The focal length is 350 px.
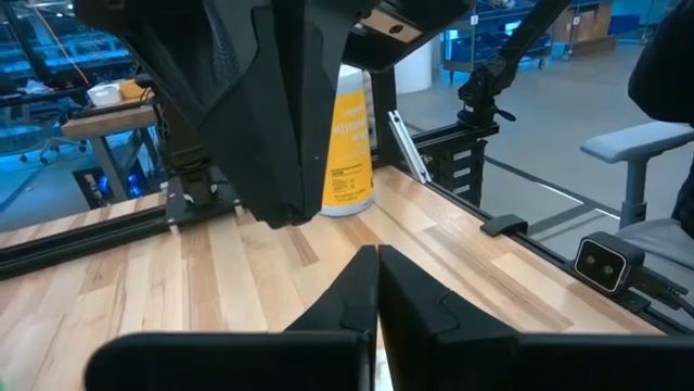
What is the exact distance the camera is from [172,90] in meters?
0.091

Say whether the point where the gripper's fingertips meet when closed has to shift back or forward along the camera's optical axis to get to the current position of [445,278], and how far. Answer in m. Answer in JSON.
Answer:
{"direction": "forward", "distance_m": 0.294}

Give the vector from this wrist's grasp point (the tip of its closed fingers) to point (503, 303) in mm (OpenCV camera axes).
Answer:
(149, 89, 251)

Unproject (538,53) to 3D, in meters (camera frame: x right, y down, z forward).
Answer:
(2.537, -1.942, 4.671)

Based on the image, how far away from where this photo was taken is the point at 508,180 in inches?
90.14

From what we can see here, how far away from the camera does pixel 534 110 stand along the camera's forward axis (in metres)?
3.439

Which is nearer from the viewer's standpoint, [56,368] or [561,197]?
[56,368]

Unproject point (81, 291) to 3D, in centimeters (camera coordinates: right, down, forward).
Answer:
(-36.2, 12.6, 47.0)

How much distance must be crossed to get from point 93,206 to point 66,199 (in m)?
1.004

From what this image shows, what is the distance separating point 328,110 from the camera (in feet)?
0.306

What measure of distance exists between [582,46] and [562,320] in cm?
559.6

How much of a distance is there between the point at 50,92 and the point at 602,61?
22.235ft

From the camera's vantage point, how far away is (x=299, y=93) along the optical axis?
0.087 m

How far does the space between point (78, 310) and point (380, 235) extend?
39.9 centimetres

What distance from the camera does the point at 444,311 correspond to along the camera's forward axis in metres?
0.065

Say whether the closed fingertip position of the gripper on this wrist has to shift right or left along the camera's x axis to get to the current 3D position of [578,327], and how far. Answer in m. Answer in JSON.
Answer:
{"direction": "right", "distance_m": 0.203}

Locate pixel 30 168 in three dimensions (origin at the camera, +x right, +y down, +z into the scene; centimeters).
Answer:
(-347.5, -32.4, 378.8)

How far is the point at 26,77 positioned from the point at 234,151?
4.919m

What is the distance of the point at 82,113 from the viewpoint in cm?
173.5

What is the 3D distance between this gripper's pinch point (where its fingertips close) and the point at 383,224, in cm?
41.5

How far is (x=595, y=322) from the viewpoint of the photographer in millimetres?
326

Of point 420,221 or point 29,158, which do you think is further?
point 29,158

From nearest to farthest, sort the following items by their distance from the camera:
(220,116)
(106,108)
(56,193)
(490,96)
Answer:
(220,116), (490,96), (106,108), (56,193)

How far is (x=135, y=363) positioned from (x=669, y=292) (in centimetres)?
43.8

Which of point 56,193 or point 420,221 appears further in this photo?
point 56,193

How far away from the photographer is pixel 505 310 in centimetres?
35.3

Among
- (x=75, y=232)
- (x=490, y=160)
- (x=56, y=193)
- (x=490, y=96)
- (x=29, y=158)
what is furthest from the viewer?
(x=29, y=158)
